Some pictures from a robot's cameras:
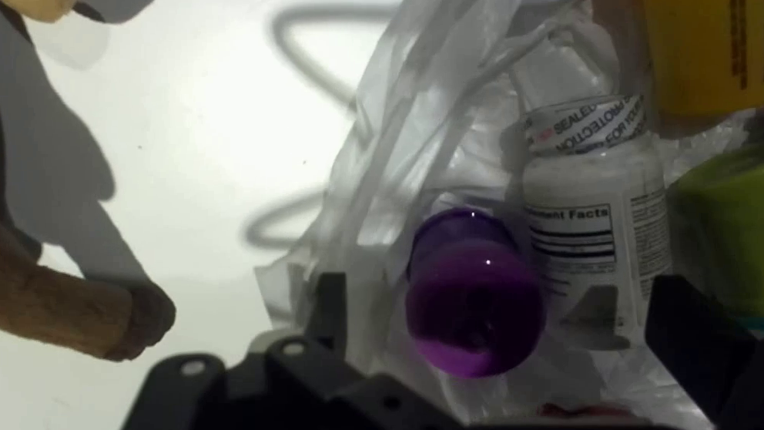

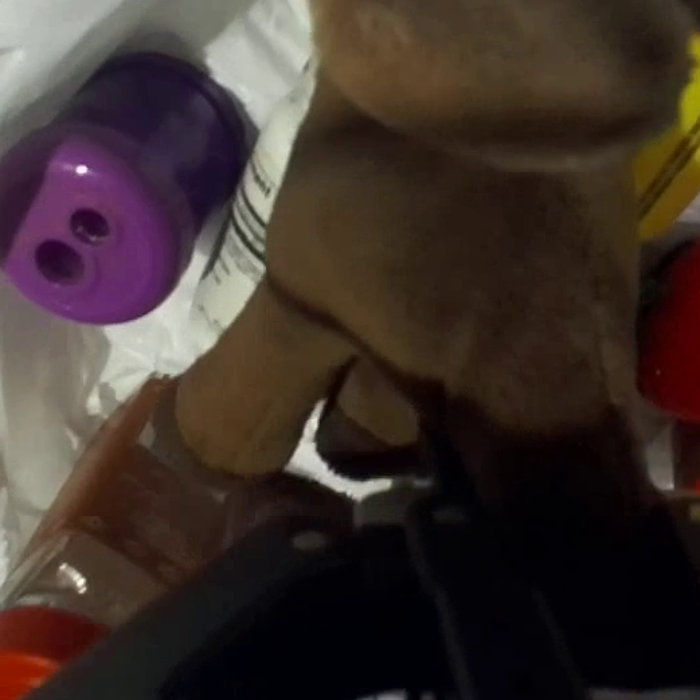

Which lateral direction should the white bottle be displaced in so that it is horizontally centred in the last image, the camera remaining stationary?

Right.

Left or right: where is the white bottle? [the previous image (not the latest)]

Right.

